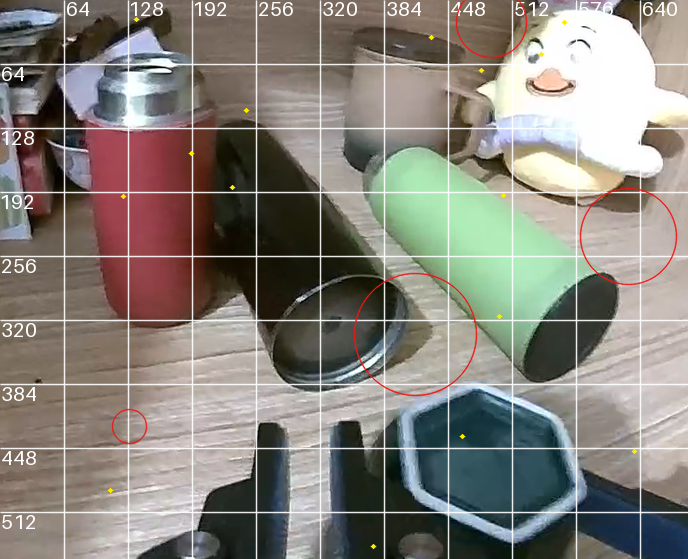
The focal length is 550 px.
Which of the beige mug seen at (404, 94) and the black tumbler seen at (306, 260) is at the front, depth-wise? The black tumbler.
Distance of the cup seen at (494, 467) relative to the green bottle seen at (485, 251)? Around 165 mm.
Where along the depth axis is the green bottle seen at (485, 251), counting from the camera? Around 274 mm.
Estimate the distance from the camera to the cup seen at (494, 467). Around 124 mm.
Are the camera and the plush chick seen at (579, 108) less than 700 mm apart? Yes.
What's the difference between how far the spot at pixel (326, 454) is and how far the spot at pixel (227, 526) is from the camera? Around 135 mm.
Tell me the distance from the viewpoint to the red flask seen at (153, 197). Around 226 mm.
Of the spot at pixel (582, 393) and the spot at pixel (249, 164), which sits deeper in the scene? The spot at pixel (249, 164).
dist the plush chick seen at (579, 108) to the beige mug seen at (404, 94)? Around 145 mm.
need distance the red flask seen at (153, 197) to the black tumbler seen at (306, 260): Around 72 mm.
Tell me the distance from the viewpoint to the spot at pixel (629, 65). Around 395 mm.
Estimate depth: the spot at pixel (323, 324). Around 237 mm.
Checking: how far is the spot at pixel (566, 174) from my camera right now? Around 431 mm.
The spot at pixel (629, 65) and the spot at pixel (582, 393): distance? Around 296 mm.
